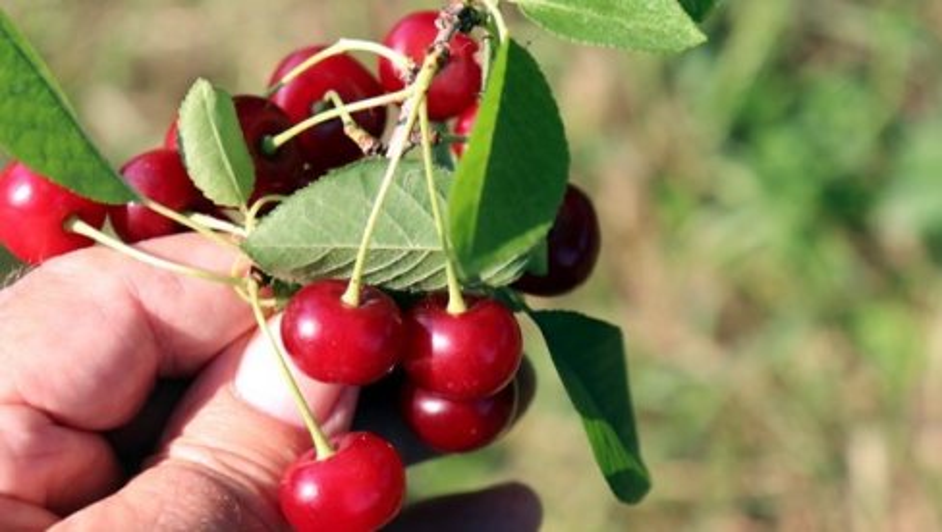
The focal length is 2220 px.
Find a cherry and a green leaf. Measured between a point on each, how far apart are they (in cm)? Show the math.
Cherry: pixel (313, 101), depth ≈ 37.1 cm
Green leaf: pixel (340, 232), depth ≈ 32.8 cm
Gap across the image ≈ 2.4 cm
Depth gap = 37.1 − 32.8 = 4.3 cm
Straight-line distance = √(gap across the image² + depth gap²) = √(2.4² + 4.3²) = 4.9 cm
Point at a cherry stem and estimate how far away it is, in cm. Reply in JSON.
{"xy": [394, 164], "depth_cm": 31.7}
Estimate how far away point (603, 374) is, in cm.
38.3
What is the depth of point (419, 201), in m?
0.33
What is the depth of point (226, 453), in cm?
35.4
